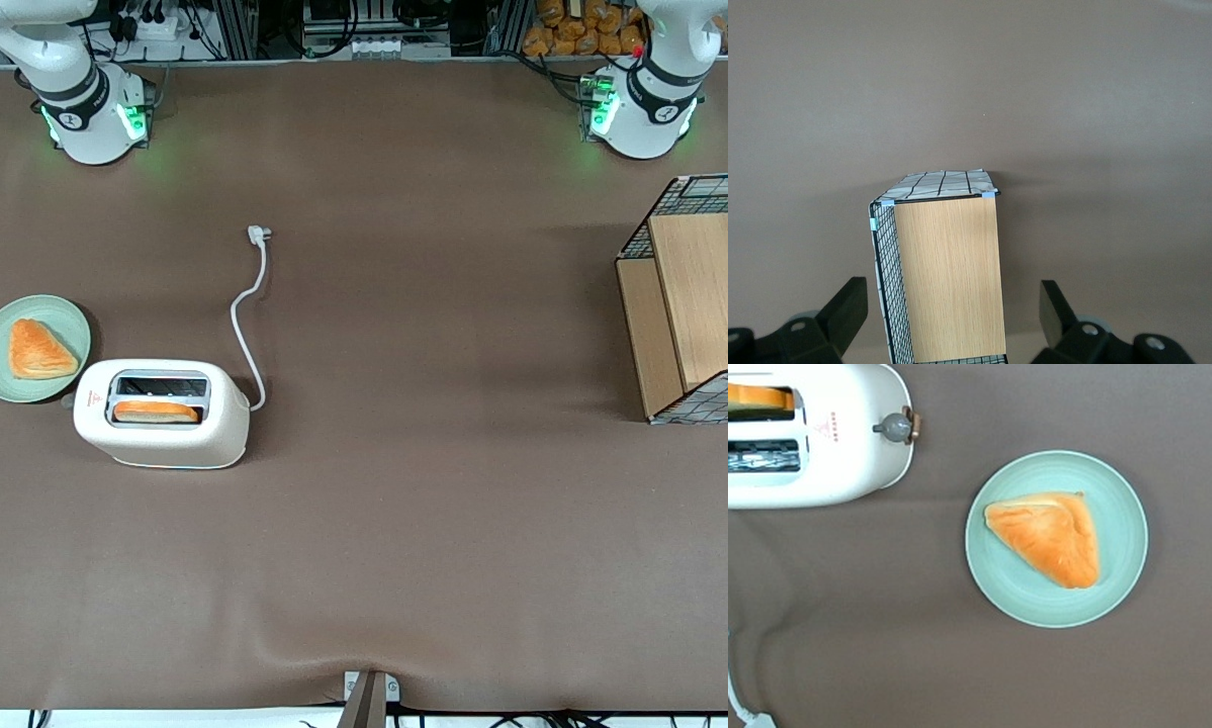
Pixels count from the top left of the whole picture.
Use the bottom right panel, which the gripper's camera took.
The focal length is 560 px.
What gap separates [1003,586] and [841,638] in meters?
0.209

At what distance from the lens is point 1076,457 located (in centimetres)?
59.6

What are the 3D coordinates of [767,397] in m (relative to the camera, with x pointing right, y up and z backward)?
(-0.157, 0.116, -0.456)

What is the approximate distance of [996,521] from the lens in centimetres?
59.9

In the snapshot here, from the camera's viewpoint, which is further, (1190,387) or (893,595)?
(893,595)

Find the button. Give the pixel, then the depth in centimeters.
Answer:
[896,427], 48.2 centimeters

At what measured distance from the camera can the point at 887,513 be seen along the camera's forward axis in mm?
646

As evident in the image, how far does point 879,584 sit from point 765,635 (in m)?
0.157

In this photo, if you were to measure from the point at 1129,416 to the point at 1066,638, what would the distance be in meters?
0.265

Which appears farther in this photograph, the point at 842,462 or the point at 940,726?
the point at 940,726

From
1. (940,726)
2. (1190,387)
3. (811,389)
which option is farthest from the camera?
(940,726)

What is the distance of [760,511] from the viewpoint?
662 mm

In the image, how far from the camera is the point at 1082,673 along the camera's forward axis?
2.176 ft

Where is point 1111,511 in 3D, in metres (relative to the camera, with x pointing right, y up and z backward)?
(0.156, 0.038, -0.605)

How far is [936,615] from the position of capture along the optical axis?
26.29 inches

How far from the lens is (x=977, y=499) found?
2.004ft

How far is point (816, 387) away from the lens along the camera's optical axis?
45.8 cm

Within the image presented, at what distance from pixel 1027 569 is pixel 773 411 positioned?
0.306 meters
